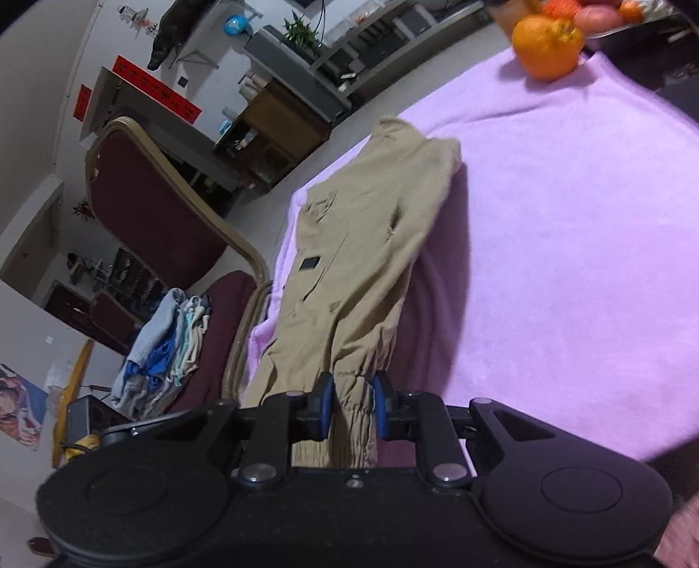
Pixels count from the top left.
Range to the point at (530, 341) in m?
Answer:
0.207 meters
Compute the depth of the point at (197, 69) in camera coordinates. Give it in m.
Answer:
1.938 meters
How far away does the point at (154, 210) sit from the point where this was shot in m?
Answer:
0.600 meters
